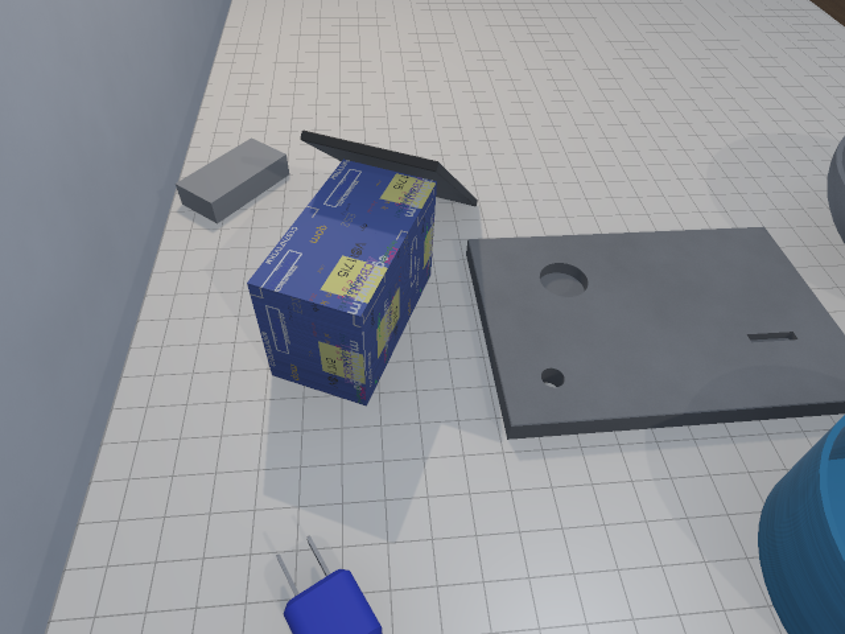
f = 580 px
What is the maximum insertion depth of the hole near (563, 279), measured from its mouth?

0.8 centimetres

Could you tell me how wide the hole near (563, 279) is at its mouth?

2.7 centimetres

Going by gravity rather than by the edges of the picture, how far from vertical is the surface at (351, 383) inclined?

0 deg

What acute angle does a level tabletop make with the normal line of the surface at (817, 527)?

1 deg

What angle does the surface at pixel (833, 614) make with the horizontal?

88 deg

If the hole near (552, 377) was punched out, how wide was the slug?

1.1 centimetres

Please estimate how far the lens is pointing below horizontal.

49 deg

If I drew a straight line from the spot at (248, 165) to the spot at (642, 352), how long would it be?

26.4 centimetres

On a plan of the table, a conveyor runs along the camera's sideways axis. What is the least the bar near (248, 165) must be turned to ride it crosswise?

32 deg

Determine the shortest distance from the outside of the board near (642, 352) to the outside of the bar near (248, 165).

13.9 centimetres

